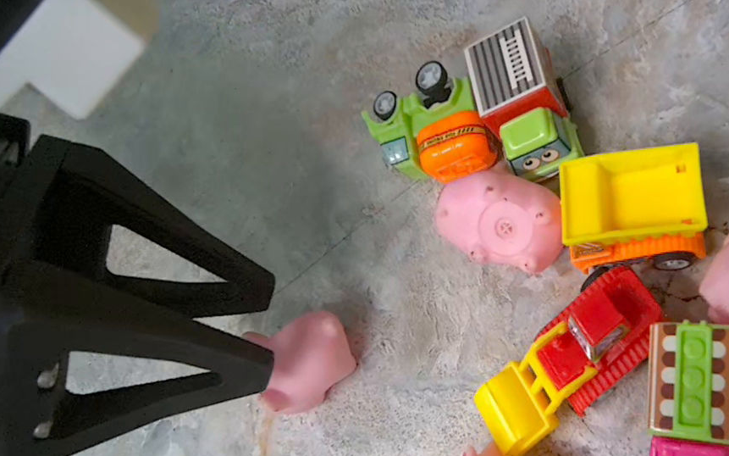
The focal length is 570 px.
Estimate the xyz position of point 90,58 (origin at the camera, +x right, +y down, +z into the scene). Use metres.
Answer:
(-0.064, -0.038, 0.161)

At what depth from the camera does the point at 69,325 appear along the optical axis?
184 millimetres

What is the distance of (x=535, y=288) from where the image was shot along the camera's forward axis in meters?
0.20

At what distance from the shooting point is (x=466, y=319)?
21.3 centimetres

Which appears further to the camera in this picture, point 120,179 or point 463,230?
point 120,179

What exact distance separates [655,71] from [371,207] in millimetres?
126

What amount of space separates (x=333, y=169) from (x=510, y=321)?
113 mm

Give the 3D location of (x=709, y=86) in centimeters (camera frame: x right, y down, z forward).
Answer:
(11.9, -4.6, 18.0)

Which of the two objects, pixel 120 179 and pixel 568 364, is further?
pixel 120 179

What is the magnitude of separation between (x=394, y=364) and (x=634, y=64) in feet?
0.46

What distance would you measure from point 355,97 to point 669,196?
0.16m

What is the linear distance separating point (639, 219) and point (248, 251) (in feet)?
0.62

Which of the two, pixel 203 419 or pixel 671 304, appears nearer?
pixel 671 304

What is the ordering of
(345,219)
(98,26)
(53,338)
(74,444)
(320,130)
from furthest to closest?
1. (320,130)
2. (345,219)
3. (74,444)
4. (53,338)
5. (98,26)

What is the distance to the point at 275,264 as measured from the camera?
27.9cm

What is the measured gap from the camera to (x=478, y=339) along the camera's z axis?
0.21m

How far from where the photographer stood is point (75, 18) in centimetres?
15.7

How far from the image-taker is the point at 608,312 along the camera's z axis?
5.95 inches

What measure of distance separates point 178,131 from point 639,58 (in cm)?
25.1

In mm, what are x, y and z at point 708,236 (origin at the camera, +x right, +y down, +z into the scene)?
(112, 2, 168)

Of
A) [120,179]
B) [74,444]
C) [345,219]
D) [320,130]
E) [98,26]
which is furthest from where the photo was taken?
[320,130]

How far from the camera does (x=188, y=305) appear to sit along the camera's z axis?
24.6cm

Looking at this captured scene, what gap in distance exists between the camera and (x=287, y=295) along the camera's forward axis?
0.27m
